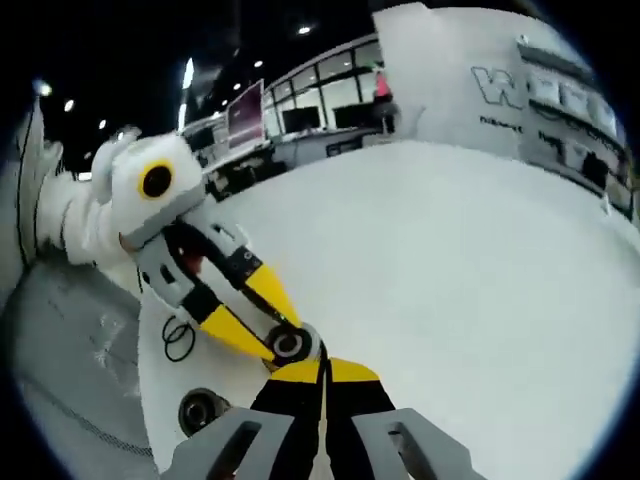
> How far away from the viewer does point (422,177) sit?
40 cm
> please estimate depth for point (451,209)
27 cm
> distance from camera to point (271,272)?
14 cm
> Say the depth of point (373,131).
206 cm
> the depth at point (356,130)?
198 cm
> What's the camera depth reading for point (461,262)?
18 cm
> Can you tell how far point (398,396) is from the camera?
10 cm
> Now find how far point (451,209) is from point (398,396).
27 cm
